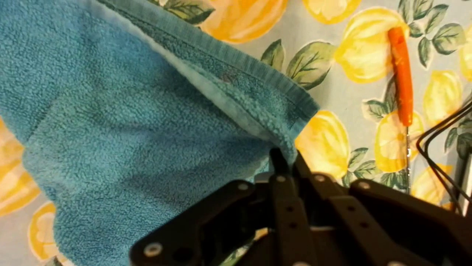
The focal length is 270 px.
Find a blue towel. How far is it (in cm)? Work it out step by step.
Location: (129, 155)
Endpoints: (13, 133), (299, 133)
Span in the image = 299 - 13 = 286 px
Real span ≈ 21.1 cm
Depth = focal length * real span / span in the image = 270 * 21.1 / 286 = 19.9 cm
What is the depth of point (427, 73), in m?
0.29
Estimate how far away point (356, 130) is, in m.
0.28
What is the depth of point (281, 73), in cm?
22.6
